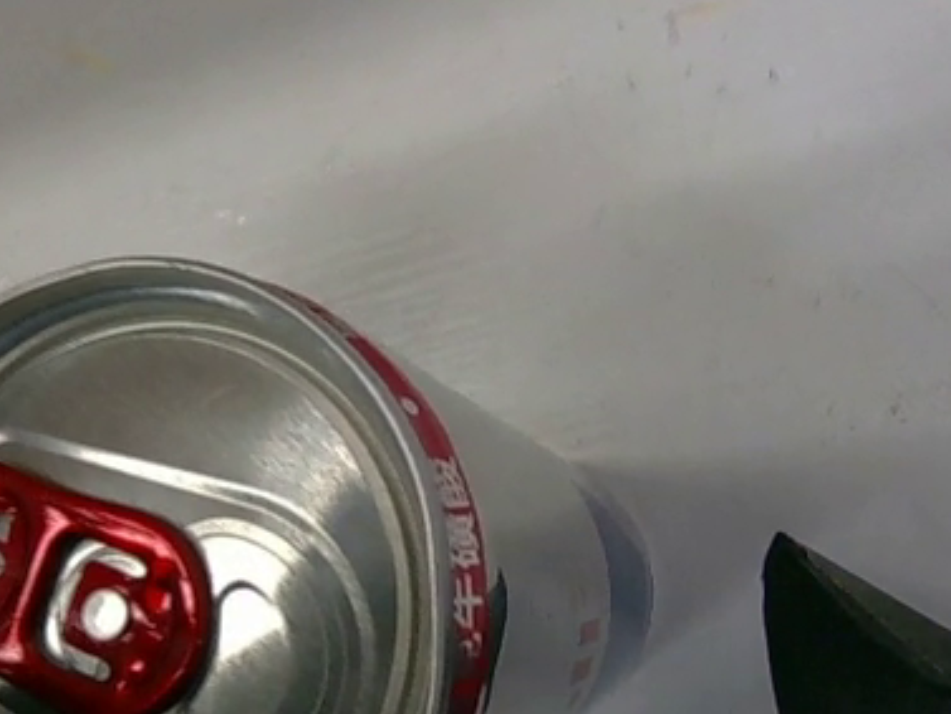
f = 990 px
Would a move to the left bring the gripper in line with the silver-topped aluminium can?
Yep
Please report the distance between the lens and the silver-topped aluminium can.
77mm
